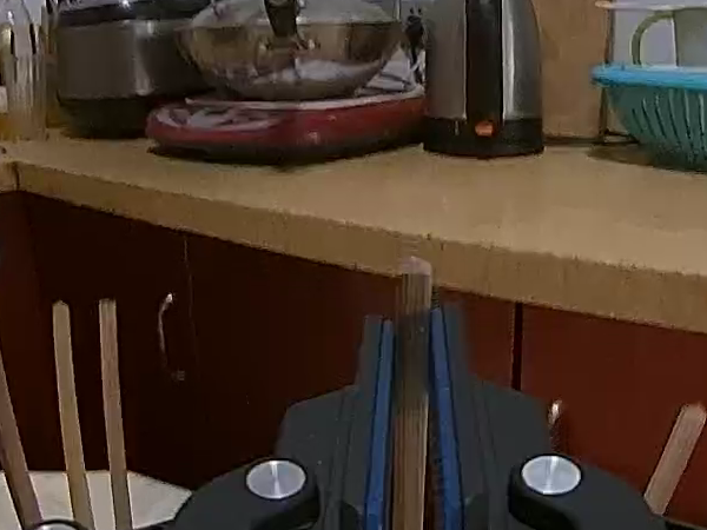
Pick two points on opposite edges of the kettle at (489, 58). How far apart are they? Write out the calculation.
Actual size ≈ 13.5 cm
Opposite edges: (427, 58), (540, 58)
Apparent size = 540 - 427 = 113 px
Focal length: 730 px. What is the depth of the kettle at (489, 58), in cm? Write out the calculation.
Depth = focal length · actual size / apparent size = 730 · 13.5 / 113 = 87.2 cm
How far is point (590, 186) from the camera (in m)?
0.682
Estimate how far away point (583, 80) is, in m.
0.959
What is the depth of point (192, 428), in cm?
75.5
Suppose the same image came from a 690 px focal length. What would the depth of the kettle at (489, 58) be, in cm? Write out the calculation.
Depth = focal length · actual size / apparent size = 690 · 13.5 / 113 = 82.4 cm
